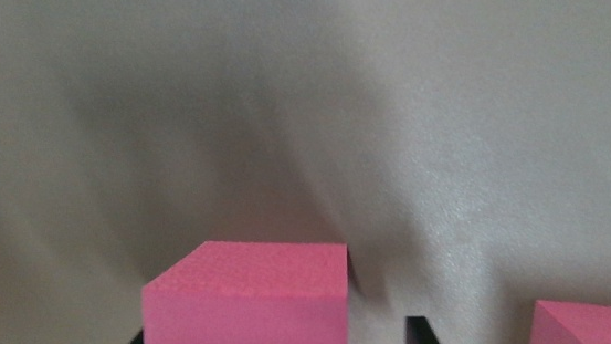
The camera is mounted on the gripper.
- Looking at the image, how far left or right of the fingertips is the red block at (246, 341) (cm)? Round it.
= 1 to the left
